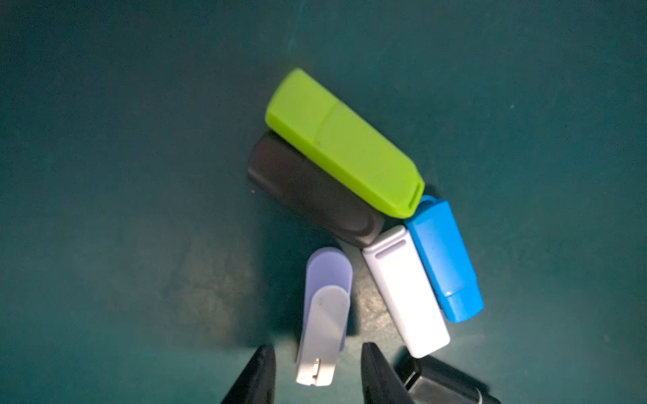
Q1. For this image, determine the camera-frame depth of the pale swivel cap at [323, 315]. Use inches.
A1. The pale swivel cap at [323, 315] is at a depth of 3.4 inches.

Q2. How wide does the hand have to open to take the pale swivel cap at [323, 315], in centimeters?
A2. The pale swivel cap at [323, 315] measures 1.7 centimeters across.

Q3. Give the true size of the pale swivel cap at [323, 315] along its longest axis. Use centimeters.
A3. The length of the pale swivel cap at [323, 315] is about 5.5 centimeters.

